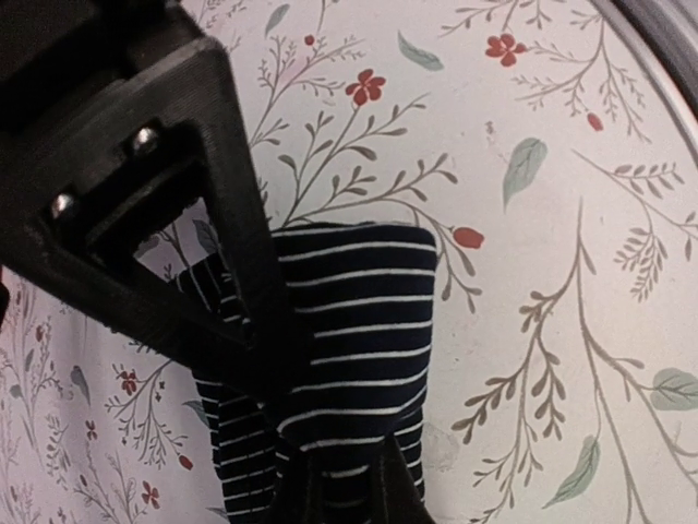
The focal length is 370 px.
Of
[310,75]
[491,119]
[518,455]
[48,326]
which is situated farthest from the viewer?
[48,326]

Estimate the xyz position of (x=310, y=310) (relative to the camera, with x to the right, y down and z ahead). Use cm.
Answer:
(-0.9, 1.3, 9.0)

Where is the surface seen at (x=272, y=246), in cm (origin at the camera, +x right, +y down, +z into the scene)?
(-1.6, -0.2, 7.7)

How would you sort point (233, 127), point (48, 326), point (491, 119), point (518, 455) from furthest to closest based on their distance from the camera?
point (48, 326) → point (491, 119) → point (518, 455) → point (233, 127)

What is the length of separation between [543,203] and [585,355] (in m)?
0.05

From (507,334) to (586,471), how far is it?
2.22 inches

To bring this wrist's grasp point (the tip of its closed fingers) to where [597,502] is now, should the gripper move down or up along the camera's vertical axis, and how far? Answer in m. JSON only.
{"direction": "down", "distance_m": 0.031}

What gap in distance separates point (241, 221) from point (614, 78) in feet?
0.50

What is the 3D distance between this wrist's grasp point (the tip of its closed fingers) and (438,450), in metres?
0.04

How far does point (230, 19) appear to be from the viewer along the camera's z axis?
19.2 centimetres

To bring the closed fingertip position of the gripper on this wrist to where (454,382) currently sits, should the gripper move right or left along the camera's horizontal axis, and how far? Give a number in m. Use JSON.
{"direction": "right", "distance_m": 0.035}

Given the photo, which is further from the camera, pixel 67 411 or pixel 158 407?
pixel 67 411

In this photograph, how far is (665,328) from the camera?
0.09 m

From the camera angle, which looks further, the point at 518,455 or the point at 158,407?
the point at 158,407

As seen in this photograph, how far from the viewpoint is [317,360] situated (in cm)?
8.6

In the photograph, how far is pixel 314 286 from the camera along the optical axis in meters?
0.09

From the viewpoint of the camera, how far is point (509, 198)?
0.12 meters

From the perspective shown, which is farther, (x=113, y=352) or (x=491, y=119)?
(x=113, y=352)

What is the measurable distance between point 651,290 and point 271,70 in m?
0.19

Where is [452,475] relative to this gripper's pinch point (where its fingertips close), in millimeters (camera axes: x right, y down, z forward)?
(35, 20, 11)

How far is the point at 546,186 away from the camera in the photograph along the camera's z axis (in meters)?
0.12

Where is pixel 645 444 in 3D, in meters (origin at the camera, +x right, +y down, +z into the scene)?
(0.100, 0.063, 0.085)

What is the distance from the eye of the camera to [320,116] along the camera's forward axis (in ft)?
0.49

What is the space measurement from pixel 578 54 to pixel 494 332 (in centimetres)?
12.2

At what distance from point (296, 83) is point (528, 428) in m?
0.17

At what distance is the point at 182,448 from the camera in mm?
138

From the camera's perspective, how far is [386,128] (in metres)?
0.14
